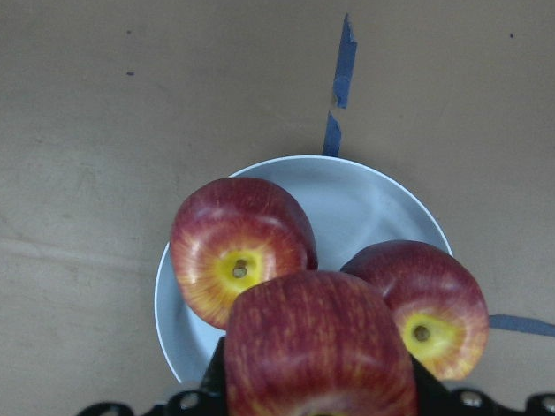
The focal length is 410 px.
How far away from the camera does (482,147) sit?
0.248 meters

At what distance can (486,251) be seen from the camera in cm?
25.8

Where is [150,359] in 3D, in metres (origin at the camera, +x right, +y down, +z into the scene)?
(-0.085, 0.102, 0.275)

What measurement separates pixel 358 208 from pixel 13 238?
0.723 ft

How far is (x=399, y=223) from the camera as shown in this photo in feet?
0.815

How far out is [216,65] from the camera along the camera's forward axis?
0.244 meters

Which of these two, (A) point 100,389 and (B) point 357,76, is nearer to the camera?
(B) point 357,76

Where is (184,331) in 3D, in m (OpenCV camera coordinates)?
(-0.059, 0.078, 0.259)

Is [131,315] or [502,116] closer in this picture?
[502,116]

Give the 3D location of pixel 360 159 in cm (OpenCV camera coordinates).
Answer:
(5.0, -3.0, 25.1)

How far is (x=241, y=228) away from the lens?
18.6cm

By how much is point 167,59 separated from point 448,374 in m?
0.229

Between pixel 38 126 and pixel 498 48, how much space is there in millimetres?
280

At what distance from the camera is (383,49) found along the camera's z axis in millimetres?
241

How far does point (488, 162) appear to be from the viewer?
0.250 meters

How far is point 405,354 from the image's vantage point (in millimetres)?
120

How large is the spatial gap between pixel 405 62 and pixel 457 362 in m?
0.167

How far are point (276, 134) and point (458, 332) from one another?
0.146m

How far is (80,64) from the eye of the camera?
0.246 meters

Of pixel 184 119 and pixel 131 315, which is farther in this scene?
pixel 131 315

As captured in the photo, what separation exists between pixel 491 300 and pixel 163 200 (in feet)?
0.721
